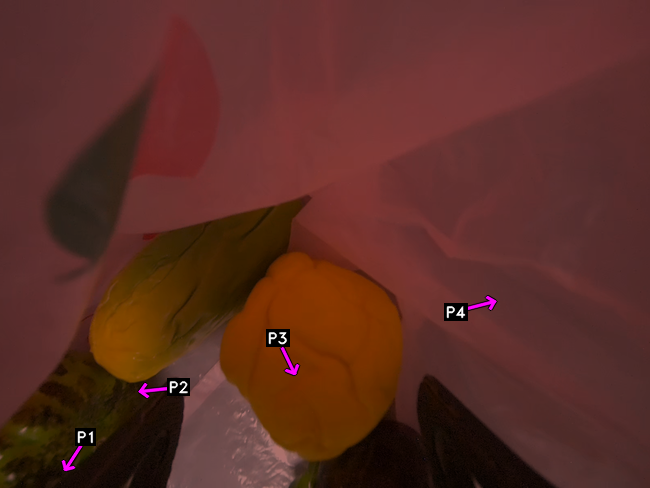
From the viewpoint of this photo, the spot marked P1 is 99 millimetres away.
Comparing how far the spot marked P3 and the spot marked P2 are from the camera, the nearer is the spot marked P3.
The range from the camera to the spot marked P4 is 146 millimetres.
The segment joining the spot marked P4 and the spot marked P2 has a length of 189 millimetres.
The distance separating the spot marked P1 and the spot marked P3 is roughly 98 millimetres.
